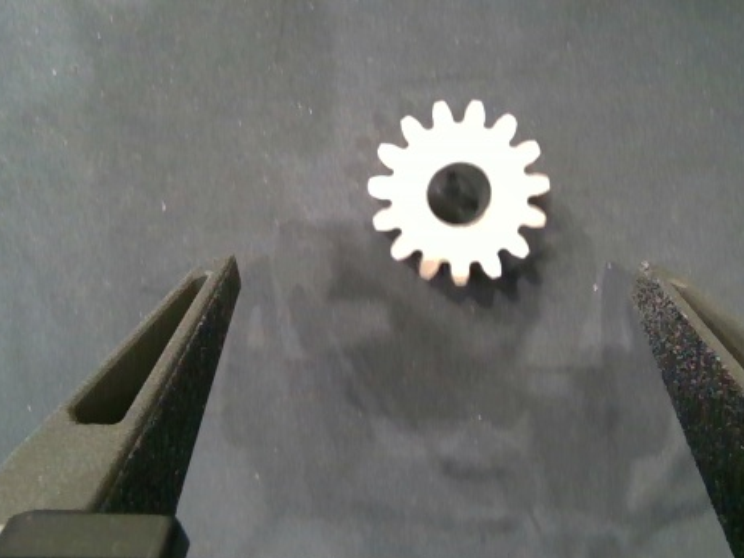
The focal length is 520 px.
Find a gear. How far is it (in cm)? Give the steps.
Pixel: (447, 145)
Edges: (437, 102), (475, 261)
Apparent size = sqrt((475 - 437)**2 + (261 - 102)**2) = 163 px
Actual size ~ 3.8 cm
Depth = focal length * actual size / apparent size = 520 * 3.8 / 163 = 12.1 cm
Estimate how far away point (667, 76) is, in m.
0.14
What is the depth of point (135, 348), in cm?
9.2
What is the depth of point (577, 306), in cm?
14.9
